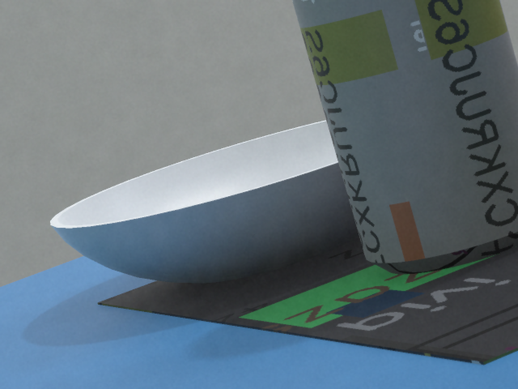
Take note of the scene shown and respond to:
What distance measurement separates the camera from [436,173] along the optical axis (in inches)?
24.01

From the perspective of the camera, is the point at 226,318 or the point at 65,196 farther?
the point at 65,196

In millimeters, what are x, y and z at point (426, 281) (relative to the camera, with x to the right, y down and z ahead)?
(54, 28, 610)

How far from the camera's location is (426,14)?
0.603m

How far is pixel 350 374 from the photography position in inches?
20.57

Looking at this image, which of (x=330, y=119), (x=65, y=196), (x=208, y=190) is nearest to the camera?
(x=330, y=119)

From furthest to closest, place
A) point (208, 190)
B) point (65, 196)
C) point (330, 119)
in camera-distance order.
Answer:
point (65, 196) → point (208, 190) → point (330, 119)

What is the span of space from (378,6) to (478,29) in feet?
0.114

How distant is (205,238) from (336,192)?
1.95 inches

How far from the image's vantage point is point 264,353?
579mm

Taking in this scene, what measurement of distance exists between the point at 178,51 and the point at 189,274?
2.842 metres

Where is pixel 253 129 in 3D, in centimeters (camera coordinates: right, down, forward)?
(-1.0, -12.2, 354.3)

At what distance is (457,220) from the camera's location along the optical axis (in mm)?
612

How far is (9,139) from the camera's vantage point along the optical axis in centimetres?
354.4

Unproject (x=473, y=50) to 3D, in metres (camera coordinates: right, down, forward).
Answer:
(0.069, -0.046, 0.610)

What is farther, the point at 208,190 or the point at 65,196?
the point at 65,196

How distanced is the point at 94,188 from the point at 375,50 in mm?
2971

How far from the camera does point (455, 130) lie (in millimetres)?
608

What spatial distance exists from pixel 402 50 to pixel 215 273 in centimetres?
13.6

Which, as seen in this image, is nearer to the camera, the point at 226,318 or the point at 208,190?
the point at 226,318

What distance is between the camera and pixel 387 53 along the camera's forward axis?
0.606m

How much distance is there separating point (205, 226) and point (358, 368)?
155mm

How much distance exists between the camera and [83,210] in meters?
0.772
